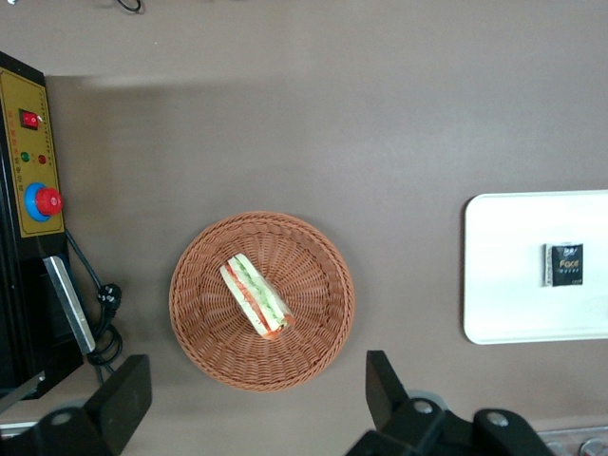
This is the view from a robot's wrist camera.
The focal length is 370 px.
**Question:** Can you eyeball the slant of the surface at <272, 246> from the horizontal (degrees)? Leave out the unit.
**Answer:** 6

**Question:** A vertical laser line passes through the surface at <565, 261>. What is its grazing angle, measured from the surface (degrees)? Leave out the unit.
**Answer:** 88

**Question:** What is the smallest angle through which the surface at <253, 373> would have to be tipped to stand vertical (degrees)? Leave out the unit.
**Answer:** 47

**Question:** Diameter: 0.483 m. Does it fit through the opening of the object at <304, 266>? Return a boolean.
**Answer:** False

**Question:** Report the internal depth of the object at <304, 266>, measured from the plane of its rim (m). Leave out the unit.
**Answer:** 0.046

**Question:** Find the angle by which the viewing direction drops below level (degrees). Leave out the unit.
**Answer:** 85

